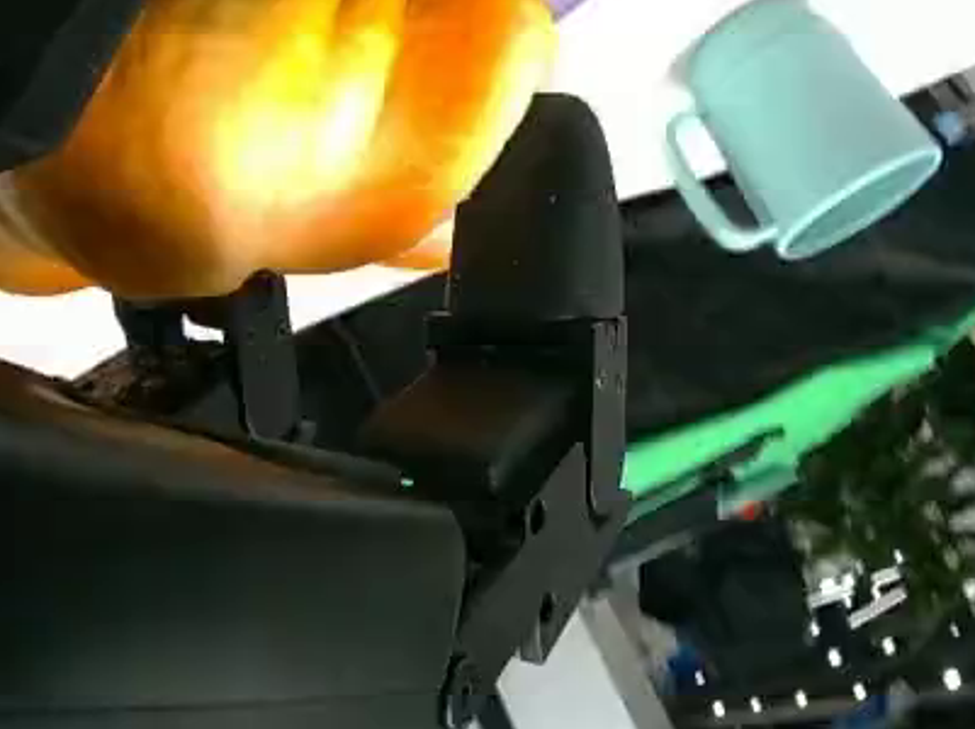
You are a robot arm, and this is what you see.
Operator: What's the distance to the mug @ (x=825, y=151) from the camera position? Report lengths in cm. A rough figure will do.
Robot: 39
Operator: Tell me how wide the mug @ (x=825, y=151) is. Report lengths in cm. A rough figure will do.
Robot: 9
